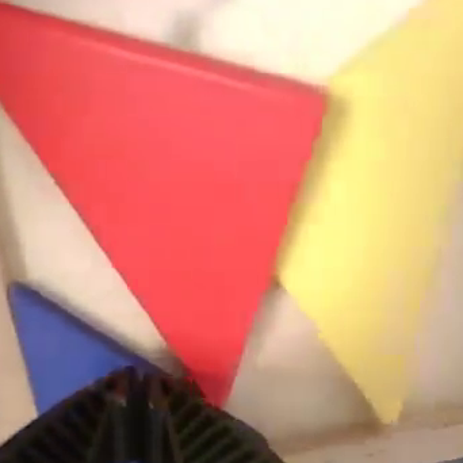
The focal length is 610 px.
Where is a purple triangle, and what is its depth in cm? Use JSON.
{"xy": [67, 354], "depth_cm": 12.4}
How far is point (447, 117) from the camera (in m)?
0.12
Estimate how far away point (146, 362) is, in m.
0.13
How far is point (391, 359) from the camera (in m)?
0.13
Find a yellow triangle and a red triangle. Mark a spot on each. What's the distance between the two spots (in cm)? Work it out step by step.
Yellow triangle: at (370, 221), depth ≈ 12.2 cm
Red triangle: at (178, 153), depth ≈ 11.4 cm
Gap across the image ≈ 4.0 cm
Depth gap = 12.2 - 11.4 = 0.8 cm
Straight-line distance = √(gap across the image² + depth gap²) = √(4.0² + 0.8²) = 4.1 cm
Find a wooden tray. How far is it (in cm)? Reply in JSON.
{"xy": [3, 222], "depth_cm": 12.2}
